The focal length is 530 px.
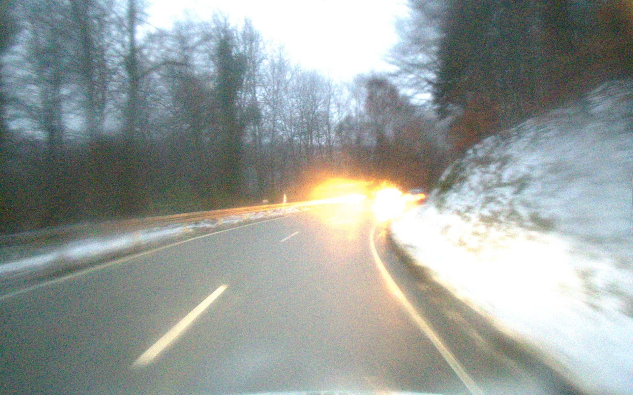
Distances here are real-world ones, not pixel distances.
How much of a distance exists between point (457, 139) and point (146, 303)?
19.5 m

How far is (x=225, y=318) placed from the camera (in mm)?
6616

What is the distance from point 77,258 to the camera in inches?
439

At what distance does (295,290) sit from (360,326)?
2253mm

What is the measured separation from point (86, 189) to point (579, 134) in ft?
48.0

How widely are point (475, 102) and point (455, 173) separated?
3460 mm

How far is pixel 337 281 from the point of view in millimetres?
9498

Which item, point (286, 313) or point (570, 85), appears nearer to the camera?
point (286, 313)

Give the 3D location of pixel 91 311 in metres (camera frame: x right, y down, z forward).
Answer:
(-2.91, 1.41, 6.73)

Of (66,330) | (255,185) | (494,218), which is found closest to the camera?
(66,330)

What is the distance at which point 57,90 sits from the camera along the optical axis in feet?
81.6

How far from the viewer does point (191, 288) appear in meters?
8.42

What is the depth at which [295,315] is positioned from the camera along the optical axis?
673cm

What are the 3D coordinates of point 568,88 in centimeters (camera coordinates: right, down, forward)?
(542, -221, 1168)

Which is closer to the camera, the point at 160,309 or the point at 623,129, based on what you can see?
the point at 160,309

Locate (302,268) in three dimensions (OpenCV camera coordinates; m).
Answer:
(-0.41, 1.46, 11.06)

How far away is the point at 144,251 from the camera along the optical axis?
13.2m

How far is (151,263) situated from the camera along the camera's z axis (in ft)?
37.1

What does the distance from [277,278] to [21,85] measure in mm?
14460

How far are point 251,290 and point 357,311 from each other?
1986mm

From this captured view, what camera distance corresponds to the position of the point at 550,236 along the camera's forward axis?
9.11 metres

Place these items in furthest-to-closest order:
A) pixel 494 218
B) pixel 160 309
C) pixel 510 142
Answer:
1. pixel 510 142
2. pixel 494 218
3. pixel 160 309

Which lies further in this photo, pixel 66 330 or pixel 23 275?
pixel 23 275
